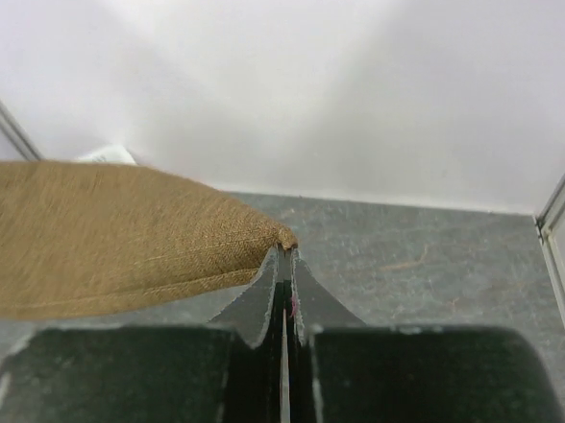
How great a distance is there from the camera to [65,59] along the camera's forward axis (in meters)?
0.726

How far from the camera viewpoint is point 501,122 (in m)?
0.617

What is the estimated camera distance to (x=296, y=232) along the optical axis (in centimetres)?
77.5

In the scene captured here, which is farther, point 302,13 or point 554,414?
point 302,13

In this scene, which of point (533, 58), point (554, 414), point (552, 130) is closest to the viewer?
point (554, 414)

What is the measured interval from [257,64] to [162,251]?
1.788 ft

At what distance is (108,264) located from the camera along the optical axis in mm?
180

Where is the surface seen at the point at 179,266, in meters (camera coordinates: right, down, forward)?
(-0.045, 0.024, 0.165)

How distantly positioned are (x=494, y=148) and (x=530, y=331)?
0.313m

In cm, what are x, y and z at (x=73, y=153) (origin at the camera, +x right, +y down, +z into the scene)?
(-51.8, -14.3, 93.2)

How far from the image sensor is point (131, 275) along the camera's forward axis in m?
0.172

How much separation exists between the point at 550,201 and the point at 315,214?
0.458 m

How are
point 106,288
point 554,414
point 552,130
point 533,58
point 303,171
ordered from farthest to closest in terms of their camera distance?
point 303,171 → point 552,130 → point 533,58 → point 106,288 → point 554,414

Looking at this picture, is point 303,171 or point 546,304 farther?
point 303,171

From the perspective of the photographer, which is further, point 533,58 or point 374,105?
point 374,105

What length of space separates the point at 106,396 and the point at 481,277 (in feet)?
2.404

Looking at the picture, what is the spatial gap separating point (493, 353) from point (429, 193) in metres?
0.790

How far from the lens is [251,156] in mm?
804

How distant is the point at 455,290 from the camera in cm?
64.7

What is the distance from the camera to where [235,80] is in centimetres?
67.6

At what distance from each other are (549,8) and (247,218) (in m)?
0.559

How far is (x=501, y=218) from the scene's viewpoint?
737mm

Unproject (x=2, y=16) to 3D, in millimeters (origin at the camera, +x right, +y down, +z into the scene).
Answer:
(-513, -358, 687)
